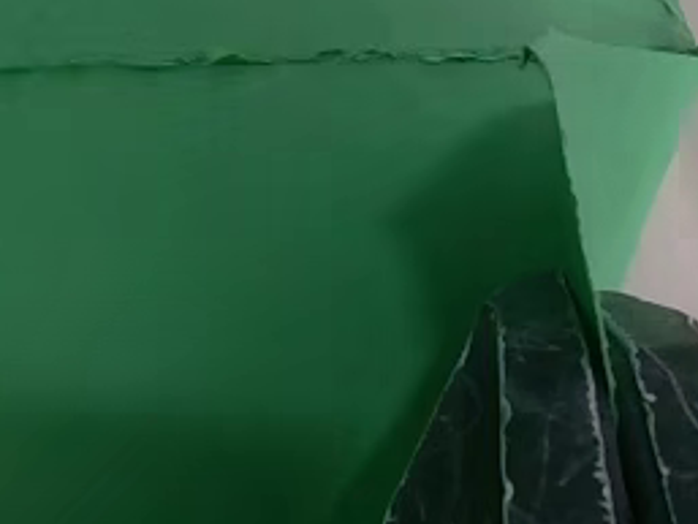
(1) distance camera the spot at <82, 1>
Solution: 3.7 inches
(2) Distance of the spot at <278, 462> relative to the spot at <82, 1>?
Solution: 1.7 inches
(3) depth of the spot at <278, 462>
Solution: 3.6 inches
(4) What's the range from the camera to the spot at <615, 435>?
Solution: 2.7 inches
